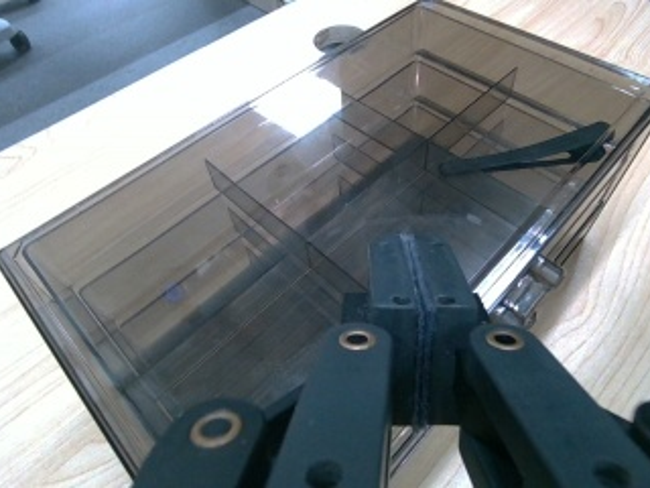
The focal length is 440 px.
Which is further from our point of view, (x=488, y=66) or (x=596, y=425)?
(x=488, y=66)

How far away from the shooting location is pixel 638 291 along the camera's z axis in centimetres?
23.2

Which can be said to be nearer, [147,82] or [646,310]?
[646,310]

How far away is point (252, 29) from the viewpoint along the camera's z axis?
0.413 m

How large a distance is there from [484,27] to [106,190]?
18.9 centimetres

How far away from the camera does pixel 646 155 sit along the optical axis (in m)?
0.288

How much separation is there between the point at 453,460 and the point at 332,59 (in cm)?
19.3

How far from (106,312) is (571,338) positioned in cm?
22.3

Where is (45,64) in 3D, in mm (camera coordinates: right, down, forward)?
(-851, -551, 1413)

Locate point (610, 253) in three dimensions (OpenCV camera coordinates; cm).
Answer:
(16.9, 0.5, 24.7)

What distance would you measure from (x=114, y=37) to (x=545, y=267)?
1668 mm

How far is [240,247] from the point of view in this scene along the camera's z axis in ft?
0.747

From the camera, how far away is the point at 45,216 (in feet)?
0.992

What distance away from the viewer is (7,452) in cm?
21.8

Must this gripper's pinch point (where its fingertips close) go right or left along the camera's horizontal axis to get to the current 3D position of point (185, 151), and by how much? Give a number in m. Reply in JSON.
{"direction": "left", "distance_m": 0.074}

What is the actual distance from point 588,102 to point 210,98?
0.273 meters

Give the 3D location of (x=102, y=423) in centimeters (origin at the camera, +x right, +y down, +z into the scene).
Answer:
(-5.7, 4.6, 11.7)

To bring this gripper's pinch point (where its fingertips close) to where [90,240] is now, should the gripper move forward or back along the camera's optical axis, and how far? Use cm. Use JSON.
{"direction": "forward", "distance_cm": 5.9}

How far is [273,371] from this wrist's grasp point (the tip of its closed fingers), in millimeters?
112

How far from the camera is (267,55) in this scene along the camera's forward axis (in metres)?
0.388

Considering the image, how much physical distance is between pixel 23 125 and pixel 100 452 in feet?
4.344

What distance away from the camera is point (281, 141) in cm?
21.2

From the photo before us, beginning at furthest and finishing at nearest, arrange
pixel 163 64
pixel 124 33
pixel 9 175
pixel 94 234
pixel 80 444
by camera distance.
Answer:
1. pixel 124 33
2. pixel 163 64
3. pixel 9 175
4. pixel 80 444
5. pixel 94 234

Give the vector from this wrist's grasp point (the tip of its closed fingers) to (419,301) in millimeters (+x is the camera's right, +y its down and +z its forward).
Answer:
(-1, 3, -31)

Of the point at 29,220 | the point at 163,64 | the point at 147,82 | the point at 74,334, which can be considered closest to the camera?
the point at 74,334

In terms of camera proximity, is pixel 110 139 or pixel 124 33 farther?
pixel 124 33

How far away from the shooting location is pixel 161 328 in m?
0.217
